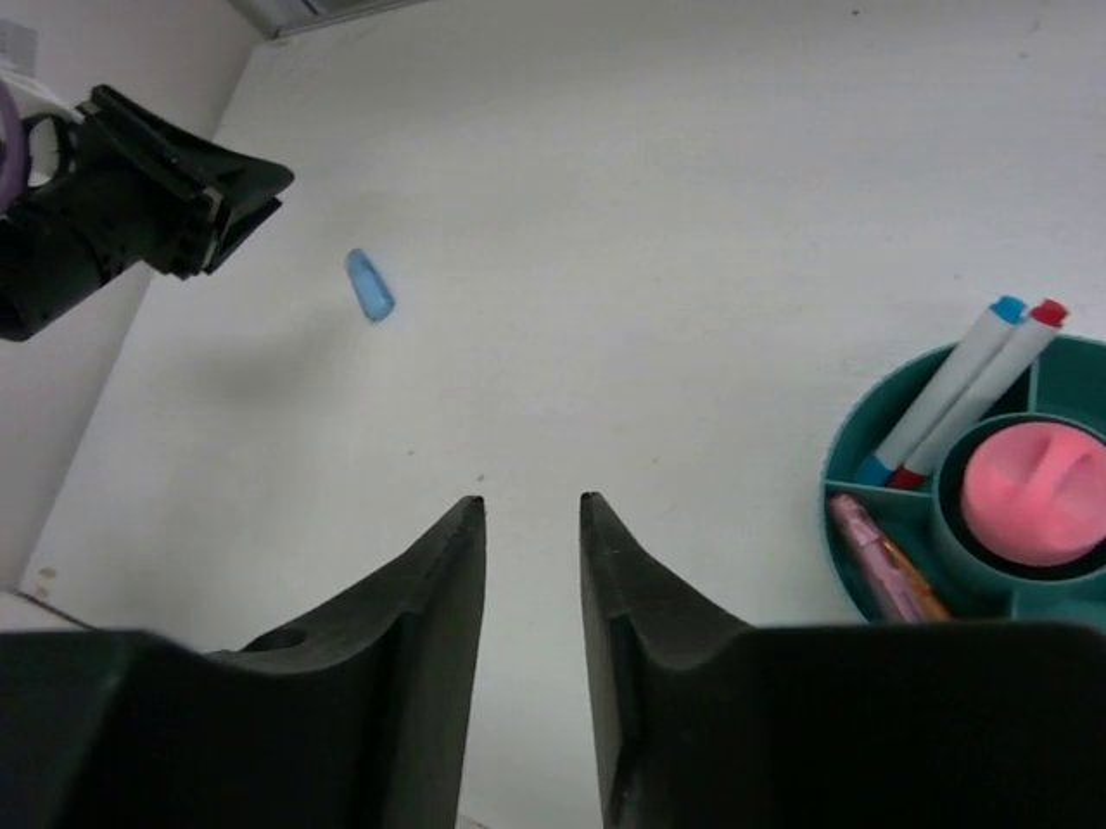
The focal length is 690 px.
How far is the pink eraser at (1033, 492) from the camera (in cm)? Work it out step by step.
Real span ≈ 4.6 cm
Edges: (1033, 423), (1033, 565)
Span in pixels = 565 − 423 = 142 px
Distance = focal length × real span ÷ span in pixels = 690 × 4.6 ÷ 142 = 22.4 cm
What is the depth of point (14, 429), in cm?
69.6
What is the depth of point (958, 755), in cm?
3.0
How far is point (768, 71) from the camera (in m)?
0.492
